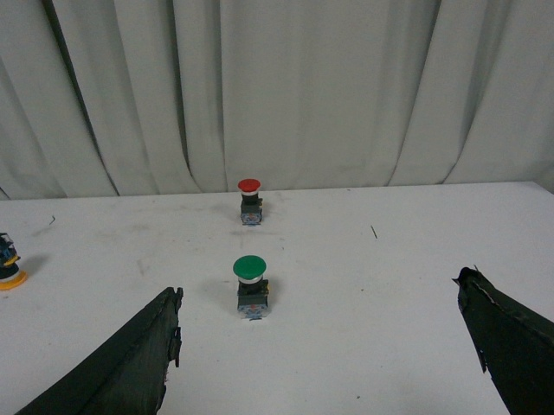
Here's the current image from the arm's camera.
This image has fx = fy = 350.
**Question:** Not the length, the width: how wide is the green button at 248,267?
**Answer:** Around 3.6 cm across.

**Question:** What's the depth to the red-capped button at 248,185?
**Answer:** Its depth is about 58.4 cm.

